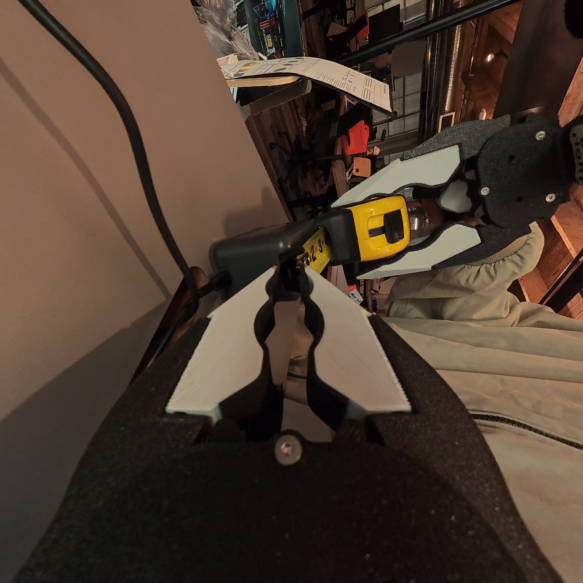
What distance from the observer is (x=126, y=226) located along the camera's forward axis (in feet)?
0.390

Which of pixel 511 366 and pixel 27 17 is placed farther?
pixel 511 366

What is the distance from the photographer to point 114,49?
0.386ft

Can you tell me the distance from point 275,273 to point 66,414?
101 mm

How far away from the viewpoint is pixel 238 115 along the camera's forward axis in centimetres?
21.5

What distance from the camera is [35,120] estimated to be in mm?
90

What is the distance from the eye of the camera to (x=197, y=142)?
0.547ft

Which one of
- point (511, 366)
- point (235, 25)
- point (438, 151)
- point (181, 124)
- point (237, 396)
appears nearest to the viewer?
point (237, 396)

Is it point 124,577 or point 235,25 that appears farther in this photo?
point 235,25

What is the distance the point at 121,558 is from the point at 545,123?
0.285 metres

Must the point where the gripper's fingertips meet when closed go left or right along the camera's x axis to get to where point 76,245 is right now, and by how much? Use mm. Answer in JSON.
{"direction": "left", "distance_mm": 87}

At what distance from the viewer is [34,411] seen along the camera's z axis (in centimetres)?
8.6

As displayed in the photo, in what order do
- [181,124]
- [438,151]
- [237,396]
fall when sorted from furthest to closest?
[438,151] > [181,124] > [237,396]

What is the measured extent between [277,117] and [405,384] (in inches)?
140.98

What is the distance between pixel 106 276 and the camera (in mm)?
109

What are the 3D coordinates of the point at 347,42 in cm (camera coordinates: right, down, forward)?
(89.2, -395.0, 387.4)

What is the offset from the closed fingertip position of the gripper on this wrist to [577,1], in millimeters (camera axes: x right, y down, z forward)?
(1105, -1106, 792)

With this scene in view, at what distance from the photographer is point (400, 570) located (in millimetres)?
38

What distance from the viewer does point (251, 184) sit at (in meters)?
0.231

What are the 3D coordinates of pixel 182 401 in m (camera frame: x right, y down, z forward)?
(-0.029, 0.029, 0.065)

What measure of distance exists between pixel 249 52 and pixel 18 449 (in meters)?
0.963

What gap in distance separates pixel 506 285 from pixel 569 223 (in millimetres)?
4268

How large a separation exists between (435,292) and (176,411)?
1.276 ft

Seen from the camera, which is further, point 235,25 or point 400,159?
point 235,25

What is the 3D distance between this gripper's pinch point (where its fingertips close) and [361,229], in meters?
0.084

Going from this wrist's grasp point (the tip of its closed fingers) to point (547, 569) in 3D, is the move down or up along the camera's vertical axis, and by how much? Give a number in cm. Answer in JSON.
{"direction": "down", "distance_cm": 6.1}

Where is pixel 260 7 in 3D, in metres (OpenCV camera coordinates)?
(-0.102, -0.936, 0.806)
